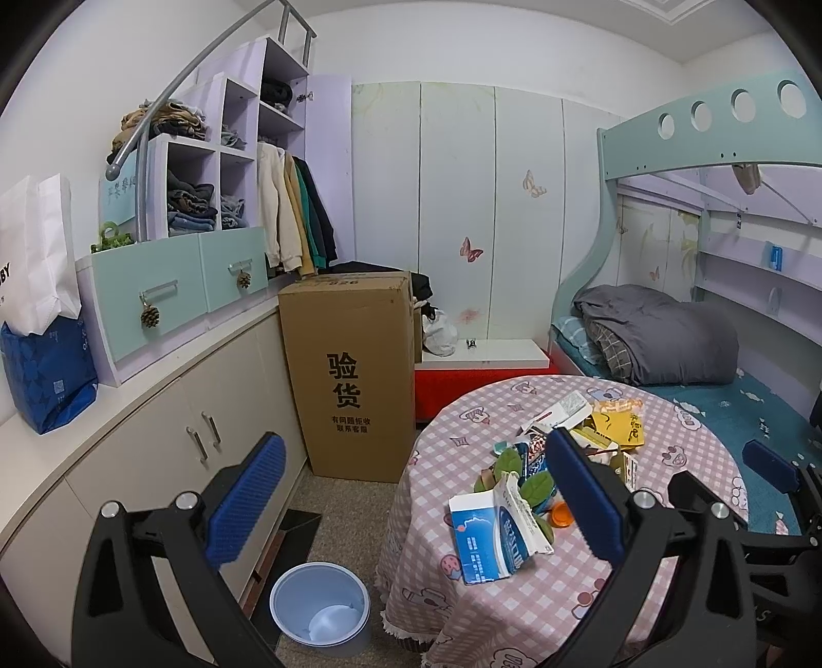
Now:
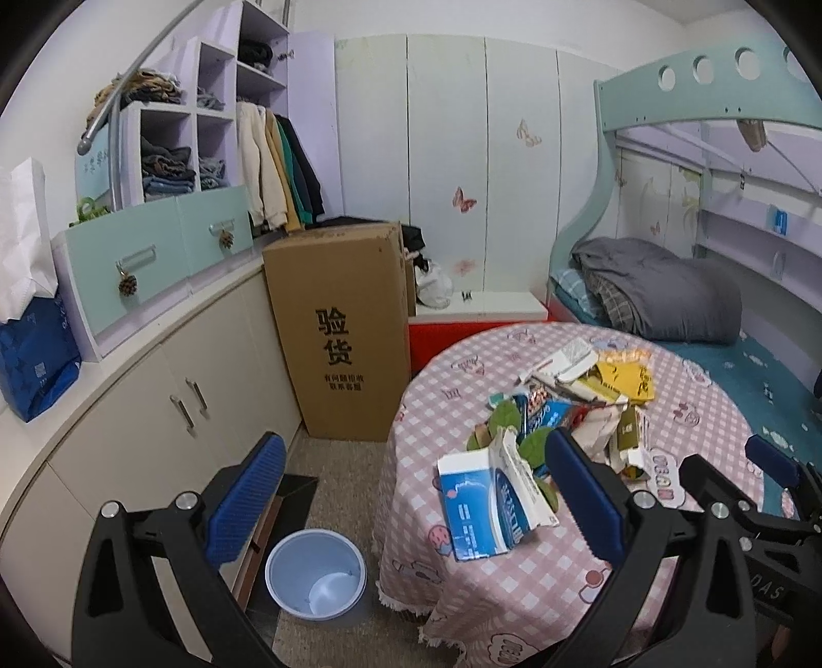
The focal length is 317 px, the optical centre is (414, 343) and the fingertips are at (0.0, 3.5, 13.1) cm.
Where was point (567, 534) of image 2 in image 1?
[561, 563]
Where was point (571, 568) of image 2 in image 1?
[564, 590]
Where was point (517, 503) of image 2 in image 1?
[518, 535]
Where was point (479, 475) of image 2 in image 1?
[485, 512]
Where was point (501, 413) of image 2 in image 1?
[504, 460]
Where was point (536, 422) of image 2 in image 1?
[535, 467]
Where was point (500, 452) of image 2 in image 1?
[503, 493]
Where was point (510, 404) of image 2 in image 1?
[513, 452]
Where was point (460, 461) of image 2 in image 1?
[468, 500]
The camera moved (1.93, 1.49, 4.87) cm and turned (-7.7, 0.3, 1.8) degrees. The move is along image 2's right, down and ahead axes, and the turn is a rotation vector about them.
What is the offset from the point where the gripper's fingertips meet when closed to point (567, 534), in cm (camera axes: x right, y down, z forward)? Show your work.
Same point in image 1: (561, 563)
Lens distortion: too large to triangulate
Depth ≈ 22.6 cm
Right of the camera ≈ 14.1 cm
Down from the camera ≈ 17.5 cm
From the fingertips = (right, down, depth) − fingertips = (14.1, 17.5, 22.6) − (0.0, 3.5, 13.1) = (14.1, 14.0, 9.5) cm
Between the fingers? no
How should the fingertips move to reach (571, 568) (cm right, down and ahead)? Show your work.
Same point in image 1: (564, 590)
Lens distortion: too large to triangulate
Depth ≈ 19.5 cm
Right of the camera ≈ 13.5 cm
Down from the camera ≈ 19.3 cm
From the fingertips = (right, down, depth) − fingertips = (13.5, 19.3, 19.5) − (0.0, 3.5, 13.1) = (13.5, 15.8, 6.4) cm
Between the fingers? no
